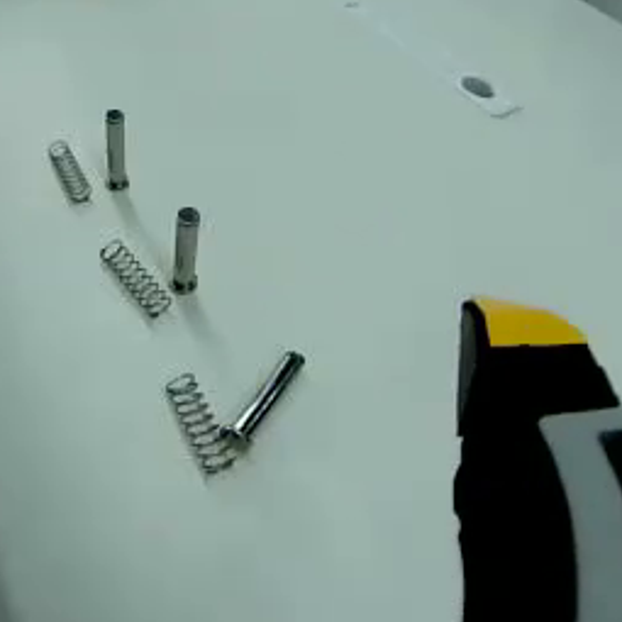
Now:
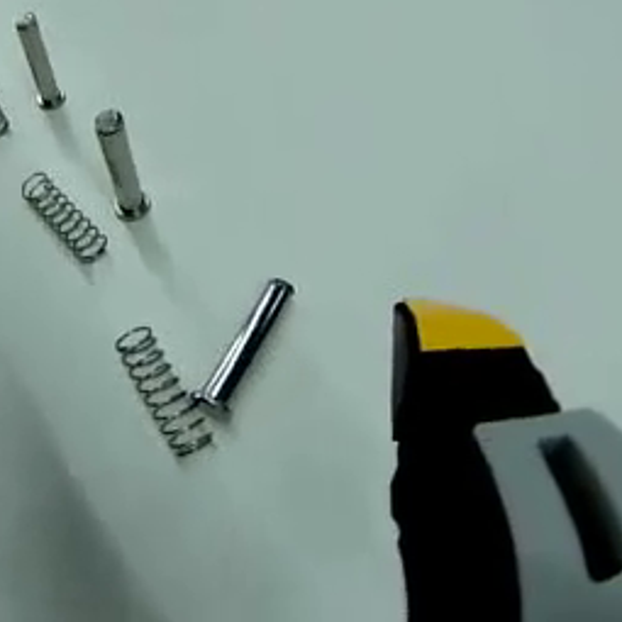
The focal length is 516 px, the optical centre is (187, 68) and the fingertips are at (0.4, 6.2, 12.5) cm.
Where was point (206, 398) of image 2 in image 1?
[234, 431]
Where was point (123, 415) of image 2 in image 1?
[165, 441]
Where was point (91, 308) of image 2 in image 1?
[151, 354]
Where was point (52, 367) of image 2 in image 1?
[113, 397]
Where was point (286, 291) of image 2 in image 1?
[299, 361]
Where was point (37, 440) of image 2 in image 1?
[92, 455]
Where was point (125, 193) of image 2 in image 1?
[183, 271]
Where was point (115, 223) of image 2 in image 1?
[170, 292]
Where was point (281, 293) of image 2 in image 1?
[295, 363]
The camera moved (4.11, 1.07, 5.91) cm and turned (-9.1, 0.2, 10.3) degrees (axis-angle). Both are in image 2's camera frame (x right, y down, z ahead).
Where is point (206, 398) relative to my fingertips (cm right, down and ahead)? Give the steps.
Same point in image 1: (234, 431)
Lens distortion: too large to triangulate
Estimated depth ≈ 15.2 cm
Right of the camera ≈ 0.7 cm
Down from the camera ≈ 11.4 cm
Offset = (right, down, depth) - fingertips = (0.7, 11.4, 15.2) - (0.4, 6.2, 12.5) = (0.3, 5.2, 2.7) cm
Between the fingers? no
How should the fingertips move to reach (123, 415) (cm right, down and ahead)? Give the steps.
Same point in image 1: (165, 441)
Lens distortion: too large to triangulate
Estimated depth ≈ 15.5 cm
Right of the camera ≈ -2.3 cm
Down from the camera ≈ 12.6 cm
Offset = (right, down, depth) - fingertips = (-2.3, 12.6, 15.5) - (0.4, 6.2, 12.5) = (-2.7, 6.4, 3.0) cm
Between the fingers? no
